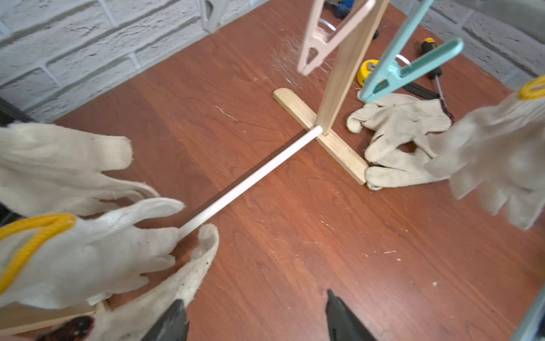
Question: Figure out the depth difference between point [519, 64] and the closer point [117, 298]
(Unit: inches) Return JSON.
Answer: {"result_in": 8.4}

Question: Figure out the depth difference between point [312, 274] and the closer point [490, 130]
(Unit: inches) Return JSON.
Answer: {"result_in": 4.2}

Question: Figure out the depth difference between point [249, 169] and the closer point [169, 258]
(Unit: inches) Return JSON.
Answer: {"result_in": 3.4}

